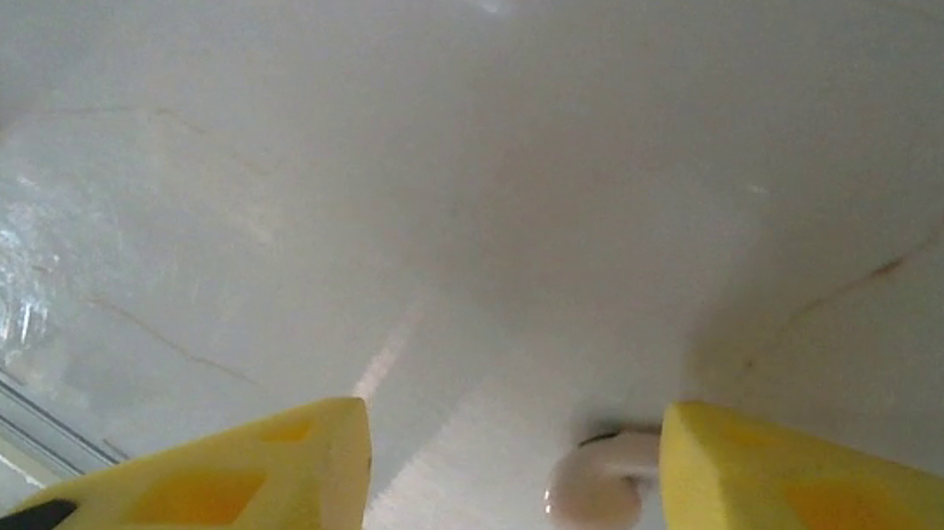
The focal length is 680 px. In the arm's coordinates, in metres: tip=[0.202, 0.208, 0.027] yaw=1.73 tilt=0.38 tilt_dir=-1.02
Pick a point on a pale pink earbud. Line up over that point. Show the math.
Pale pink earbud: at (597, 490)
Going straight down, the gripper lands at: (546, 358)
Offset right in the image ~ 0.012 m
Offset up in the image ~ -0.022 m
Image right, in the arm's axes = (cos(yaw), sin(yaw)) = (cos(1.73), sin(1.73)) = (-0.159, 0.987)
Image up, in the arm's axes = (-sin(yaw), cos(yaw)) = (-0.987, -0.159)
Move = offset right * image right + offset up * image up = 0.012 * (-0.159, 0.987) + (-0.022) * (-0.987, -0.159) = (0.020, 0.015) m
Goal = tip + move = (0.202, 0.208) + (0.020, 0.015) = (0.222, 0.223) m
Length of the move = sqrt(0.020**2 + 0.015**2) = 0.025 m
Lined up already (within 0.02 m)? 0.025 >= 0.02, so no
